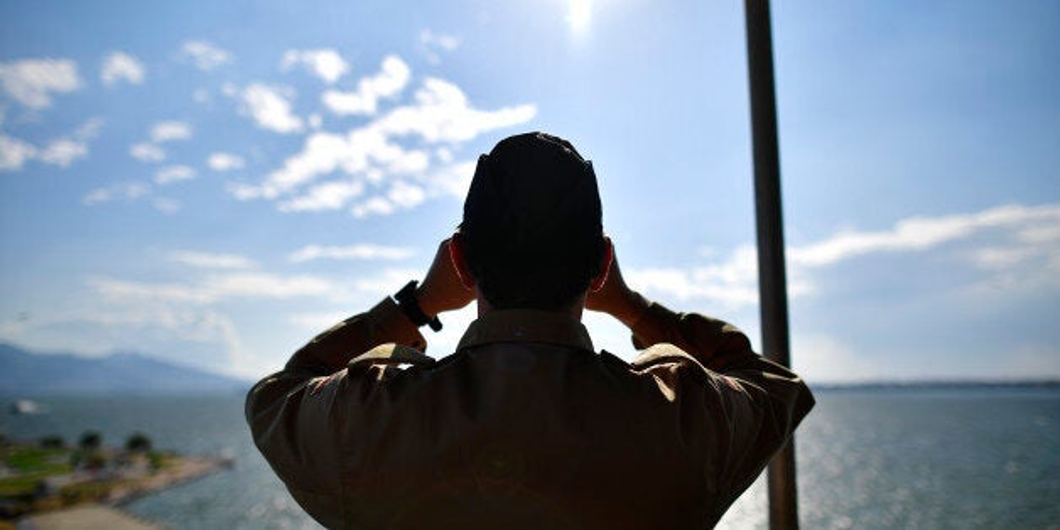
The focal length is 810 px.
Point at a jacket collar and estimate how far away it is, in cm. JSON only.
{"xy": [527, 329], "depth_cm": 102.4}
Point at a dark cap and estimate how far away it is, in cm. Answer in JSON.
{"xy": [534, 198], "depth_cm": 102.6}
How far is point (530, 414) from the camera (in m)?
0.927
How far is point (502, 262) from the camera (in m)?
1.037
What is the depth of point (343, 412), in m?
0.962
